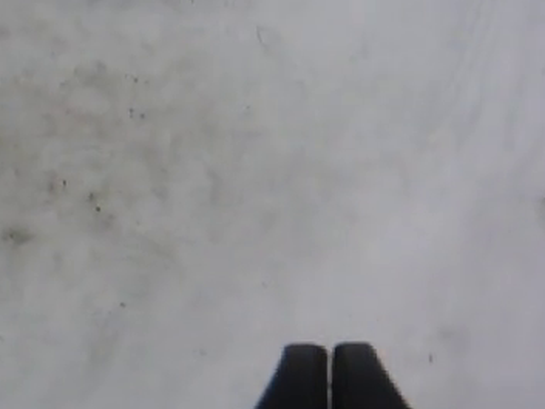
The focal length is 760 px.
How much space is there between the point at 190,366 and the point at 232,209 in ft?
0.21

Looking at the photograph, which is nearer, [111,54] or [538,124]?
[538,124]

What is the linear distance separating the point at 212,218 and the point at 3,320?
0.08 meters

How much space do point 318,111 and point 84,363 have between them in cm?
13.3

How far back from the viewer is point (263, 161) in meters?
0.31

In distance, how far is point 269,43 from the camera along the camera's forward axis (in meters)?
0.34

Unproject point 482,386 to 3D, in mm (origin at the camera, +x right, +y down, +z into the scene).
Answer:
(67, 58, 239)

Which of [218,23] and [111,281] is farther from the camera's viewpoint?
[218,23]

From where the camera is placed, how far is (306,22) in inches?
13.49

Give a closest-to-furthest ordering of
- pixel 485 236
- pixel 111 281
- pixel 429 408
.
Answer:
pixel 429 408
pixel 485 236
pixel 111 281

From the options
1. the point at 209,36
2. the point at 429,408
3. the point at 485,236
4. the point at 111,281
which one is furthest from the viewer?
the point at 209,36

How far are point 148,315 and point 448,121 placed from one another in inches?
5.39

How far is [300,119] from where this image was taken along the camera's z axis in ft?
1.03

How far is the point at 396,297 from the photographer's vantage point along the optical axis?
262 mm

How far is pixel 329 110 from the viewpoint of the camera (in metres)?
0.31

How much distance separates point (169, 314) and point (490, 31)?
0.580 ft

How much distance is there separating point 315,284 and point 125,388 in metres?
0.07

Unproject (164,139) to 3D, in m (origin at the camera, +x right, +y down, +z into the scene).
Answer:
(-0.045, -0.027, 0.323)

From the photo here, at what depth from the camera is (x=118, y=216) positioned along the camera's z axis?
1.004 feet

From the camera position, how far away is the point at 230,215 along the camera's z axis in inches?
11.62

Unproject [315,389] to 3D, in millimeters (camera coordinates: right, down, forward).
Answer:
(6, 24, 99)

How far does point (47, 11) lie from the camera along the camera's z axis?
1.252 ft

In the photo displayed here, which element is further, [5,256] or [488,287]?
[5,256]
